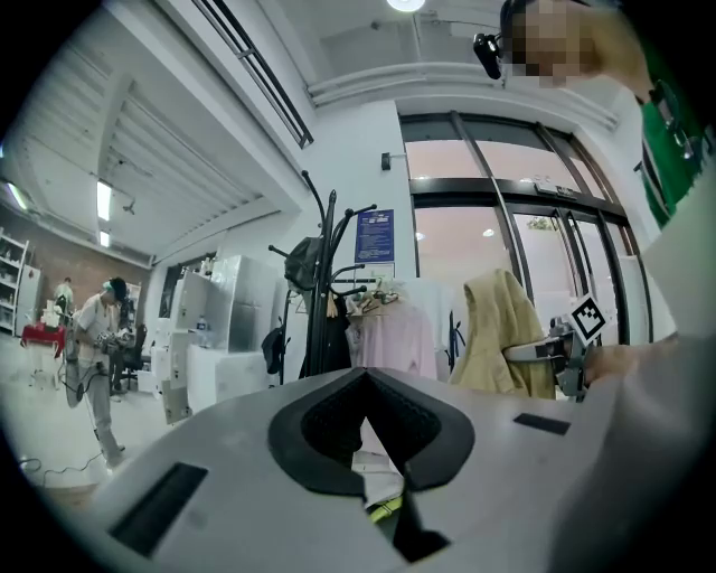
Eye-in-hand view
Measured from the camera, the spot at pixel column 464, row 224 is 145.2 centimeters away.
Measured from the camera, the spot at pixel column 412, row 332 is 78.9 centimeters away.
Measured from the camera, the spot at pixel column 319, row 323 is 47.3 centimeters away.
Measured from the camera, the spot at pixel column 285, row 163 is 125.9 centimeters away.
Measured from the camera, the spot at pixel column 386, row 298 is 96.3 centimeters away.
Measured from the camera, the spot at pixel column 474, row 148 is 149.7 centimeters away.
